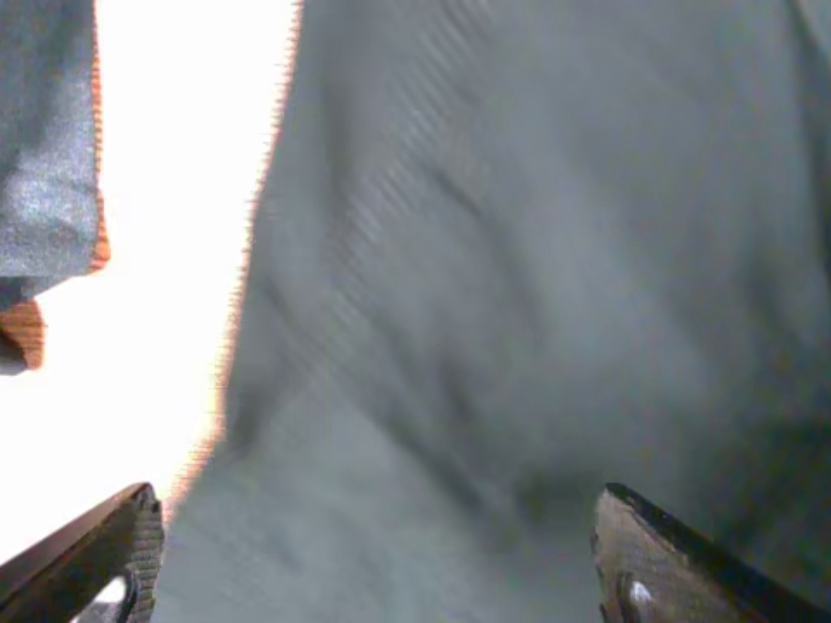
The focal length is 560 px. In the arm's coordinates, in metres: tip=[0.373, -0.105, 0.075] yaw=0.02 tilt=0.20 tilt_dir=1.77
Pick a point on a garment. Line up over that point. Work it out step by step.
Garment: at (591, 279)
Spot straight below the gripper: (388, 348)
Offset right in the image ≈ 0.060 m
Offset up in the image ≈ 0.024 m
Image right, in the arm's axes = (cos(yaw), sin(yaw)) = (cos(0.02), sin(0.02)) = (1.000, 0.020)
Image up, in the arm's axes = (-sin(yaw), cos(yaw)) = (-0.020, 1.000)
Move = offset right × image right + offset up × image up = 0.060 × (1.000, 0.020) + 0.024 × (-0.020, 1.000) = (0.060, 0.025) m
Goal = tip + move = (0.373, -0.105) + (0.060, 0.025) = (0.433, -0.080) m
Distance to move = √(0.060² + 0.025²) = 0.065 m
Lined up before the move (within 0.02 m)? 0.065 ≥ 0.02, so no
